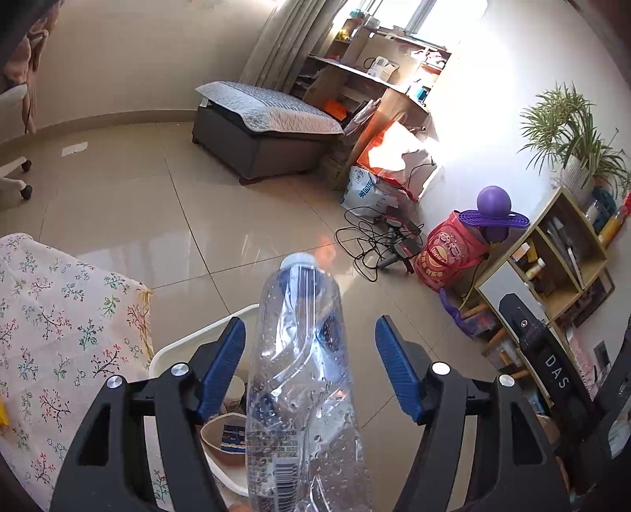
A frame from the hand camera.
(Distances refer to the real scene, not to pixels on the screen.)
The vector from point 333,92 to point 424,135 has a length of 75.6 centimetres.
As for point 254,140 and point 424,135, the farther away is point 424,135.
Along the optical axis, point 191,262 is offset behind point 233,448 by 34.5 centimetres.
